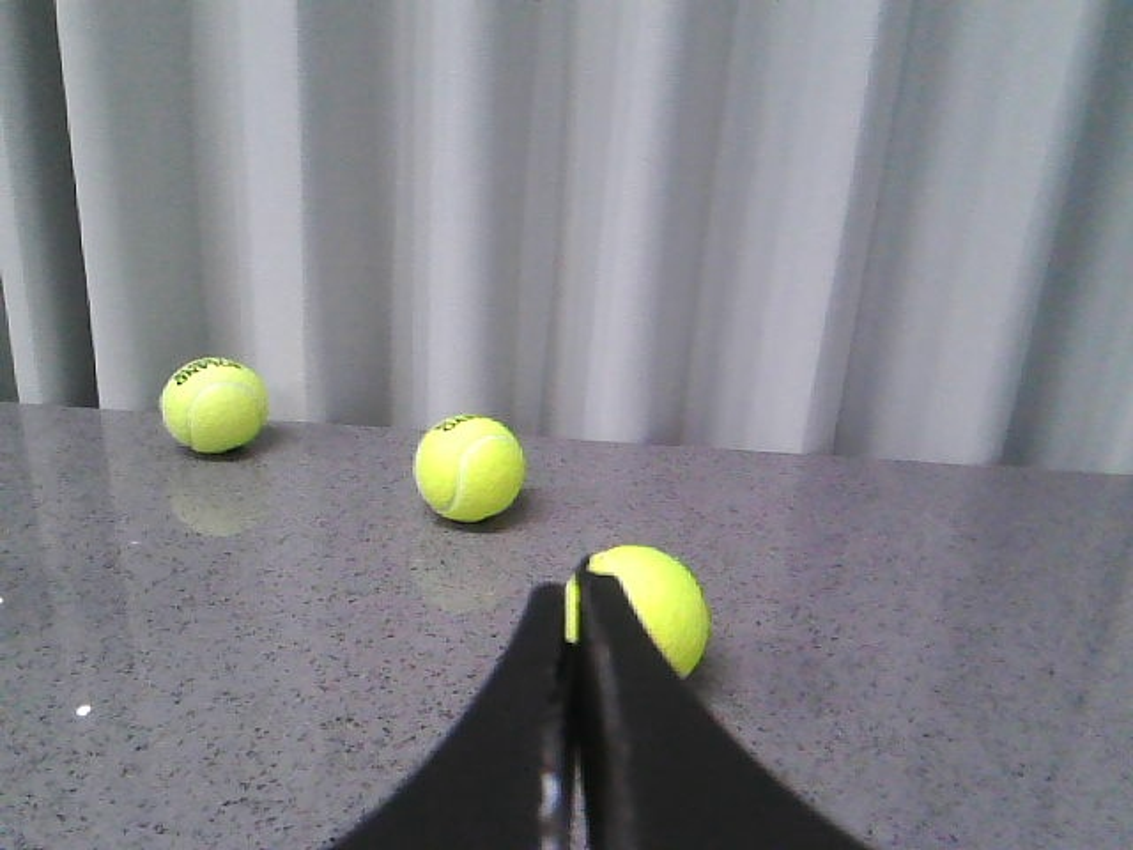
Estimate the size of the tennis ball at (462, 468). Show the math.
True span ≈ 6.7 cm
Edge pixels: (415, 468), (524, 468)
Span in the image = 524 − 415 = 109 px
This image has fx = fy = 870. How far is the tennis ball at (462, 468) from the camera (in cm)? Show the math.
Distance = focal length × true span / span in the image = 870 × 6.7 / 109 = 53.5 cm
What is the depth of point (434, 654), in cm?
41.8
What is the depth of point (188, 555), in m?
0.49
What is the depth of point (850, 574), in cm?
52.0
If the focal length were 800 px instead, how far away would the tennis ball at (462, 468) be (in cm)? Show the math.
Distance = focal length × true span / span in the image = 800 × 6.7 / 109 = 49.2 cm
